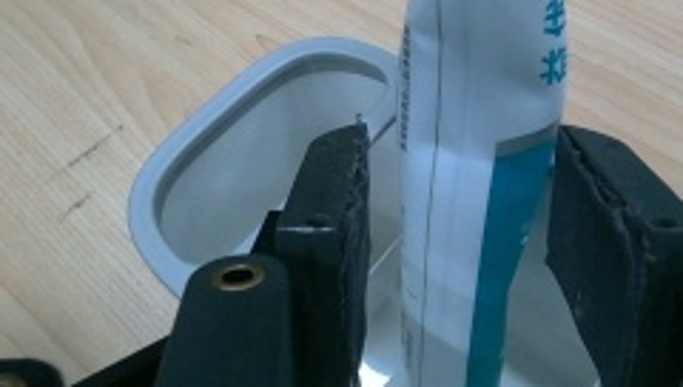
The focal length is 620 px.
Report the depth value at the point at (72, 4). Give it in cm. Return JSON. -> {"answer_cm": 34.8}
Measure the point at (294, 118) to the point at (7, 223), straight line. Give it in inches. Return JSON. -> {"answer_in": 6.7}
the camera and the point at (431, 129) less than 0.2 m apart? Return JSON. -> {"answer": true}
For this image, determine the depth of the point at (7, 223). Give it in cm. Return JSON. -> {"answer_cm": 28.3}
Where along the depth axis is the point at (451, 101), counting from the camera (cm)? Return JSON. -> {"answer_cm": 12.6}
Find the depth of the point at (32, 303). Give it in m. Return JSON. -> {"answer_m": 0.262}
